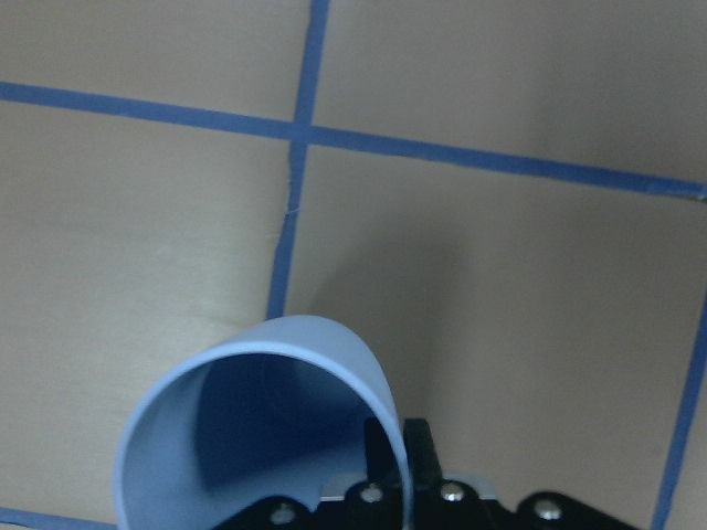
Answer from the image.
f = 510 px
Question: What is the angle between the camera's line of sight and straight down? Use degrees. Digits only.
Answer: 5

